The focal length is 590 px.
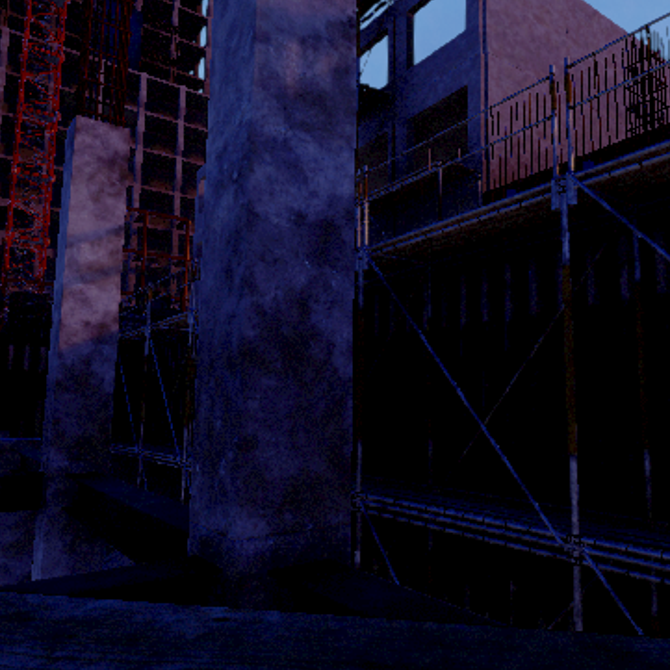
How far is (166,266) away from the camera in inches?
2522

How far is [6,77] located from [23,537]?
60.1 meters

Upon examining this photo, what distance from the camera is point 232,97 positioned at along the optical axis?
3184mm

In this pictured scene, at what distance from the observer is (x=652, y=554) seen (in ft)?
17.1

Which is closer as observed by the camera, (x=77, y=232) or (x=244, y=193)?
(x=244, y=193)

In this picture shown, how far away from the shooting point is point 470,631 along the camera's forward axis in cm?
187

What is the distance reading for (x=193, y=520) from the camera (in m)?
3.17

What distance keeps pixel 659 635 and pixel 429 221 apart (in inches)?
548

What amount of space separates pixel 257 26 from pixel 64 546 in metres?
6.05

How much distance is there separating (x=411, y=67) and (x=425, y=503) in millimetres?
16223

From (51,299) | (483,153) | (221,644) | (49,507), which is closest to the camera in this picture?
(221,644)

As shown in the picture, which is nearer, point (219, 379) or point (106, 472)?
point (219, 379)

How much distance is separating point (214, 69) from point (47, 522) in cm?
546

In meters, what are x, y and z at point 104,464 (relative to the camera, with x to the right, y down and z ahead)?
(-2.58, 1.48, 7.22)

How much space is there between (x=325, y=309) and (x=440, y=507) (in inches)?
239

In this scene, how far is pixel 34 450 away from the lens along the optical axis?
35.6ft

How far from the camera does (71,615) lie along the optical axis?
7.20ft

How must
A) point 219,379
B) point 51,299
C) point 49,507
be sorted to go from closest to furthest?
point 219,379, point 49,507, point 51,299

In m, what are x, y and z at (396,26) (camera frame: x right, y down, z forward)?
(2.27, -10.98, 20.87)

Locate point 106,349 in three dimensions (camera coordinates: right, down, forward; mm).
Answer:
(-2615, 163, 7348)

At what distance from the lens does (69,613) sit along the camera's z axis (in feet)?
7.26

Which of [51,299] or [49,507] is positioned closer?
[49,507]

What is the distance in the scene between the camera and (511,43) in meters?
17.7
